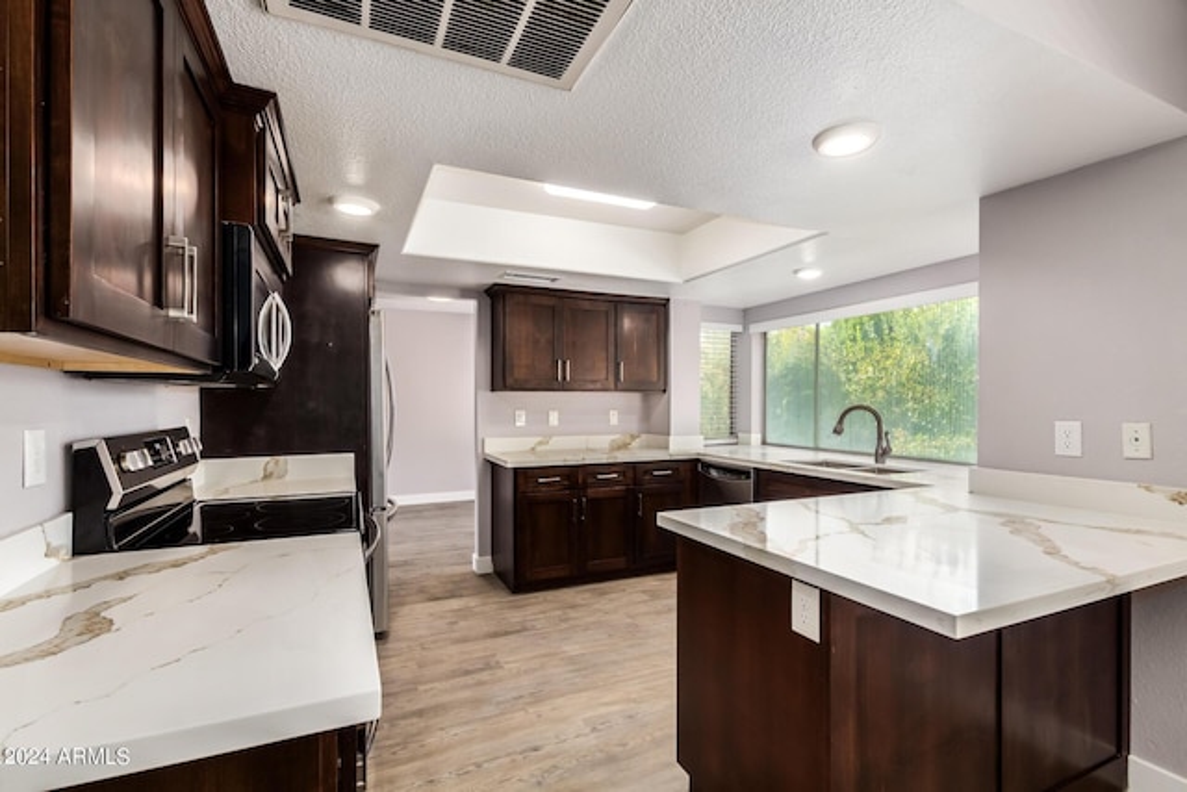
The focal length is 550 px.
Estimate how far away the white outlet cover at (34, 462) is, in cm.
123.4
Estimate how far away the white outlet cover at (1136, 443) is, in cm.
182.8
